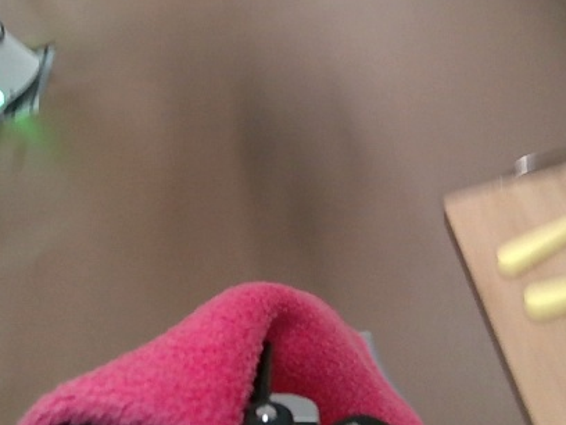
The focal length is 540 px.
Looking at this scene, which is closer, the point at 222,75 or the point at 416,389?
the point at 416,389

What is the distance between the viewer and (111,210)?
736 millimetres

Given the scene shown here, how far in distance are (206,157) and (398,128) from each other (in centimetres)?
26.2

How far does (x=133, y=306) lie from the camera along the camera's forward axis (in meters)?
0.636

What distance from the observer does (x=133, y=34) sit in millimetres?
976

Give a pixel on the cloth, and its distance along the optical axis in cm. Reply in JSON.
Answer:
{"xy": [229, 377], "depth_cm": 11.9}

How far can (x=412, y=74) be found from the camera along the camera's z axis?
0.713m

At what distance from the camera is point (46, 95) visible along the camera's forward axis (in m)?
0.946

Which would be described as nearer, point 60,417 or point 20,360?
point 60,417

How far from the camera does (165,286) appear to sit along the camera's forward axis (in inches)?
25.09

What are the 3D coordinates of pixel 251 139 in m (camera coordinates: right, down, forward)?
(-0.043, -0.100, 0.732)

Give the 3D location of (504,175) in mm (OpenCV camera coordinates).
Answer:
(242, -41, 586)

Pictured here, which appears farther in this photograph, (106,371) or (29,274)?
(29,274)

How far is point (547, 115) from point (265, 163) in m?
0.343

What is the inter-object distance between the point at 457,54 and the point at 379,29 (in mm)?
132

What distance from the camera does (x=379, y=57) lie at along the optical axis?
2.461 ft

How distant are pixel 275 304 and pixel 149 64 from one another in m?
0.845

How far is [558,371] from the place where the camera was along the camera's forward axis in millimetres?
460
